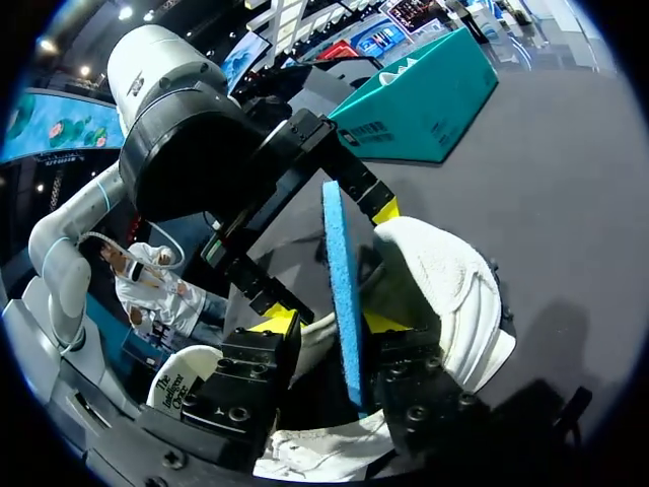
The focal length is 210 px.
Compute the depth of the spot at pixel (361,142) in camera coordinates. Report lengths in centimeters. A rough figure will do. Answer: 45 centimeters
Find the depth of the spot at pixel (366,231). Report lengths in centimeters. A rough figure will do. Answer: 33 centimeters
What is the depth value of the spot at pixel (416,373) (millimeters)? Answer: 61 millimeters
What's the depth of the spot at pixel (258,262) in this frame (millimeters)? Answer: 670 millimeters
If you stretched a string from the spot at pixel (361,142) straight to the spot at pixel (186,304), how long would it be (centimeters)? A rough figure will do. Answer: 138 centimeters
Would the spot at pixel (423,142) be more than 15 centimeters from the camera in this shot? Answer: yes
